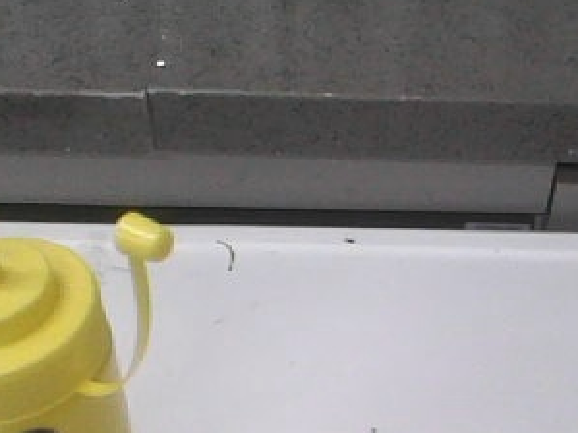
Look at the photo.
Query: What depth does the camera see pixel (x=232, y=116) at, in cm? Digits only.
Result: 50.7
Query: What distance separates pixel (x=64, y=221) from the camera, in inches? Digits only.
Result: 22.6
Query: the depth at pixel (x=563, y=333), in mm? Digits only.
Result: 486
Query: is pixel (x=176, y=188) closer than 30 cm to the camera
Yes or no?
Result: no
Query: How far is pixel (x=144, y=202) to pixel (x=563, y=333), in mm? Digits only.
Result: 250
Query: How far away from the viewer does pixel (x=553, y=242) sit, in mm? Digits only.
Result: 542
